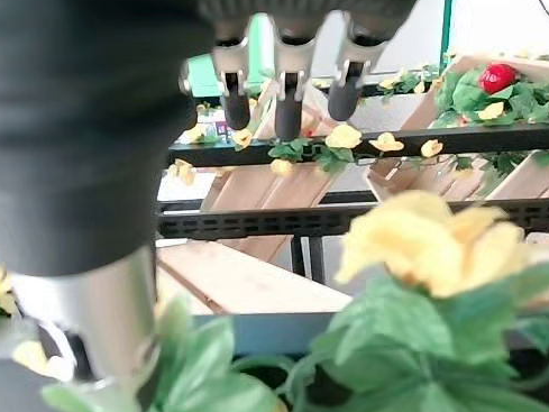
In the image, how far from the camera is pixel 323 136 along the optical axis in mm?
658

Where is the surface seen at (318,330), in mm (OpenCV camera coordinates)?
(16, 45, 130)

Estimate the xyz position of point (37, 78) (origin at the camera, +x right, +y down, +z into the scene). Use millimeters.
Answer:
(-31, -17, 44)

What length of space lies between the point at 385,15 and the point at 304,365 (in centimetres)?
10.3

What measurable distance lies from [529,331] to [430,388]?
4.0 cm

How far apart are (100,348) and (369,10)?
0.098 meters

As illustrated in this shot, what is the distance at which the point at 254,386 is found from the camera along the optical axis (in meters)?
0.099

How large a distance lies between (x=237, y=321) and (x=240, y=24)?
0.108 m

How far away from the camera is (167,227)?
561 mm

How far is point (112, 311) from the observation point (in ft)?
0.223

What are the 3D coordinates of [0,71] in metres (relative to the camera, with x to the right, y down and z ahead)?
(-0.035, -0.017, 0.043)

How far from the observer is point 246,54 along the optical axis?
0.172 m

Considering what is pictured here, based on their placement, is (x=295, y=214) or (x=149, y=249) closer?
(x=149, y=249)

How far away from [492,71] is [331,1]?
3.466ft

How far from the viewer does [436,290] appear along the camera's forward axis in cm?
9.8

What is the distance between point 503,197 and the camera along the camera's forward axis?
0.755m

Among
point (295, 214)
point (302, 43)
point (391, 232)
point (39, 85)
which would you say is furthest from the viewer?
point (295, 214)

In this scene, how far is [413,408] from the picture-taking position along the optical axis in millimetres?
115

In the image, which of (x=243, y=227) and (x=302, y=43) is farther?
(x=243, y=227)

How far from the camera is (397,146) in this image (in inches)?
24.41

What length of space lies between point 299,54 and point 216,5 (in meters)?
0.103

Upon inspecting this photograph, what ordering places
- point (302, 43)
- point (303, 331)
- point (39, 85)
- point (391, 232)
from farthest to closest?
point (302, 43) > point (303, 331) > point (391, 232) > point (39, 85)

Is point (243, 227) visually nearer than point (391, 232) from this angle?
No
